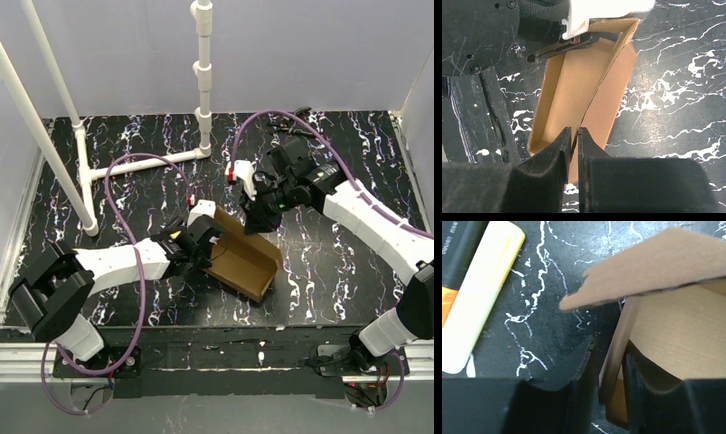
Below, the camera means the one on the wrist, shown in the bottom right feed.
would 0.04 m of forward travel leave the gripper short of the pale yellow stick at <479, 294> no
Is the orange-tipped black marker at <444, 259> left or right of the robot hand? left
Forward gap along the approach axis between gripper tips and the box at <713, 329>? 0.6 in
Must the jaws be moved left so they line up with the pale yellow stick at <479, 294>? yes
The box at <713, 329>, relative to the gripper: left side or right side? right
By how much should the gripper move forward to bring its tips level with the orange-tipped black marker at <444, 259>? 1.4 in
